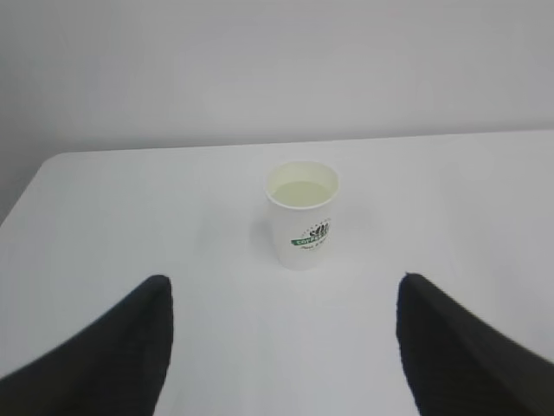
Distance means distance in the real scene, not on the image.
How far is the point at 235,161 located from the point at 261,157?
0.138 feet

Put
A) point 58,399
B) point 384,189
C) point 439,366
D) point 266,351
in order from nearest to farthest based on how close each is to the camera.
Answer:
point 58,399, point 439,366, point 266,351, point 384,189

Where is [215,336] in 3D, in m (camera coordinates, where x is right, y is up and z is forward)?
(-0.062, -0.144, 0.432)

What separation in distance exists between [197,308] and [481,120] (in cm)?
56.7

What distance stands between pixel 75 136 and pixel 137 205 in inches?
9.17

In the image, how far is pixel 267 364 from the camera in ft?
1.339

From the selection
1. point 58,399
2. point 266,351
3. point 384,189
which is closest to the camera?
point 58,399

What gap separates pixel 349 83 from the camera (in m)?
0.674

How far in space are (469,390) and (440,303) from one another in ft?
0.067

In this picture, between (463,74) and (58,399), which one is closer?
(58,399)

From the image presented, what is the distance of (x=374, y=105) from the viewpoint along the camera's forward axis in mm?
703

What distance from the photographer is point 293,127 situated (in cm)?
73.0

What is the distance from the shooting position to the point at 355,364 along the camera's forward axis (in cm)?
40.5

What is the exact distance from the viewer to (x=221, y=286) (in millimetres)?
482

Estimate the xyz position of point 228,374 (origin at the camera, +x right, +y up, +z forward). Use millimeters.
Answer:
(-45, -169, 402)

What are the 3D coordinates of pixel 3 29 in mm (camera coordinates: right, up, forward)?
(-385, 231, 603)

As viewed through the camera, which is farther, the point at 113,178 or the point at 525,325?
the point at 113,178

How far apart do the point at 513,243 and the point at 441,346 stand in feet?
1.626

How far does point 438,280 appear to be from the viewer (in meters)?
0.479

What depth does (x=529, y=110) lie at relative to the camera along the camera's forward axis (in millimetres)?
716

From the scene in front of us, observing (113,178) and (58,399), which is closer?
(58,399)

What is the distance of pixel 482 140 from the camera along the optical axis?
0.690 m

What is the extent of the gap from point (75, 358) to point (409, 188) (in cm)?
57.4
